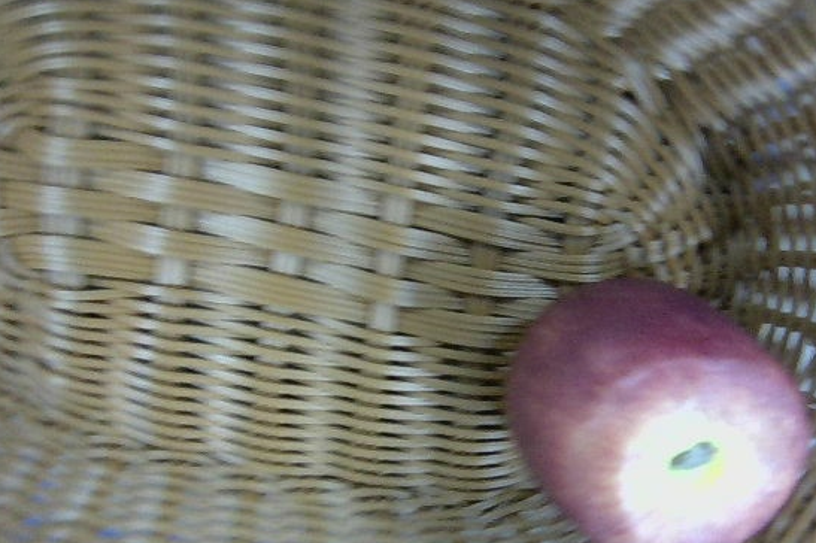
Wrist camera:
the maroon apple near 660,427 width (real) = 3.3 inches
